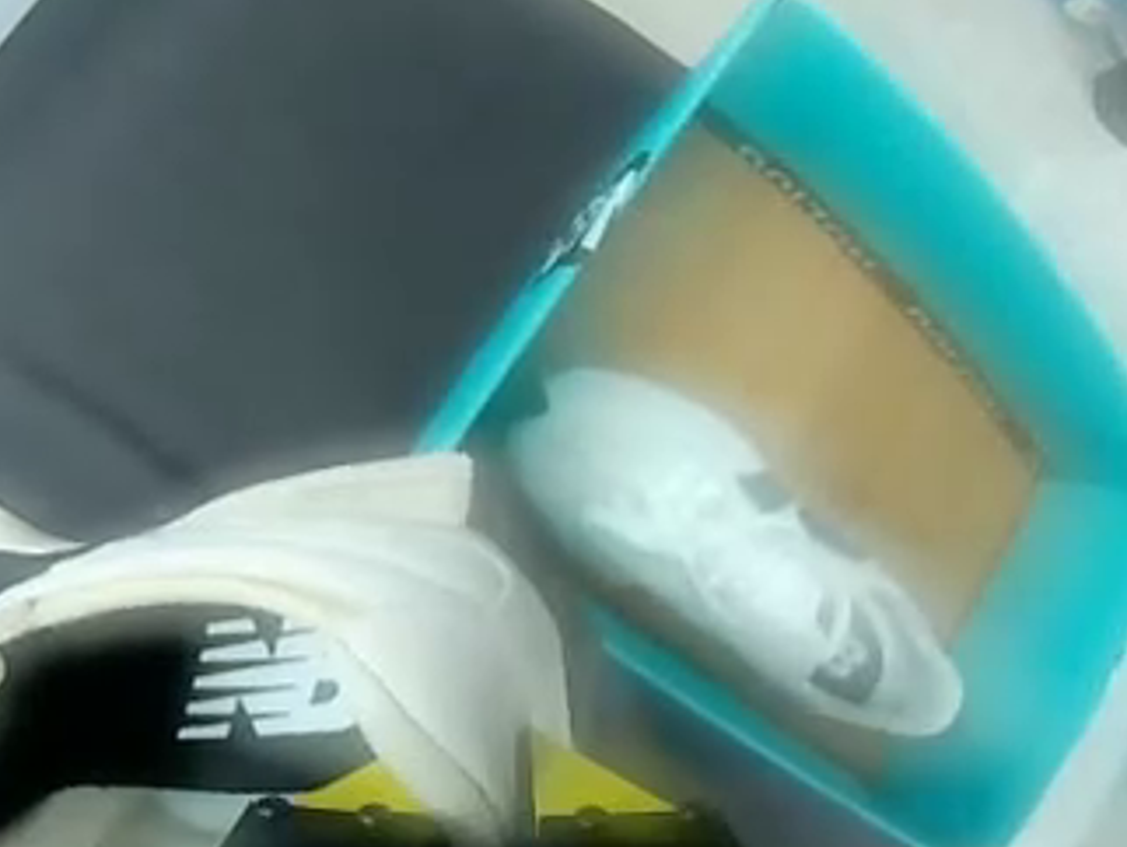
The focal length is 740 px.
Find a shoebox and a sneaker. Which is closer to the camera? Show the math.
Shoebox: pixel (792, 257), depth ≈ 41.7 cm
Sneaker: pixel (652, 491), depth ≈ 36.8 cm
Comparison: 36.8 < 41.7
Closer to the camera: sneaker
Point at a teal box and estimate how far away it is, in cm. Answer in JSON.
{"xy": [785, 82], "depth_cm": 31.9}
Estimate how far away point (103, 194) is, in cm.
37.2
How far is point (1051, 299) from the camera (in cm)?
30.3
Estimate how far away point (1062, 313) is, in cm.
30.5
